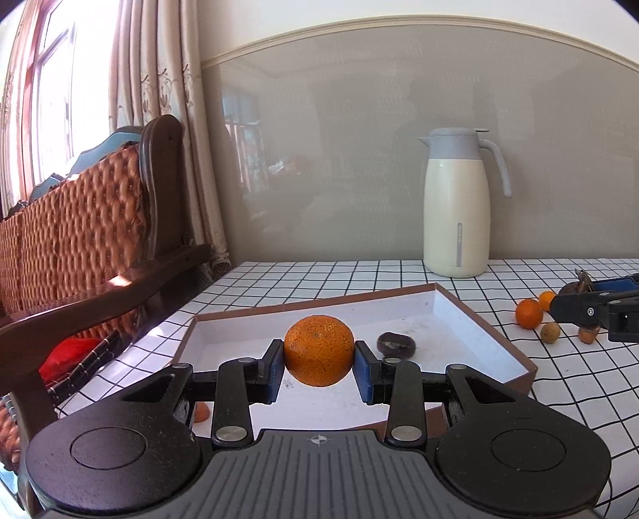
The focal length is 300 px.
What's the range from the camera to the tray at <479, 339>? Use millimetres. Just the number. 292
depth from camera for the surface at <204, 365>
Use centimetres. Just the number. 33.4
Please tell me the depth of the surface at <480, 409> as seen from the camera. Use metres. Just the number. 0.065
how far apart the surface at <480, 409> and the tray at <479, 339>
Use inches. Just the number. 10.5
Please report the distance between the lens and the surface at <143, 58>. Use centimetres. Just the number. 54.9
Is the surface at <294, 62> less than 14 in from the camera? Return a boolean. False
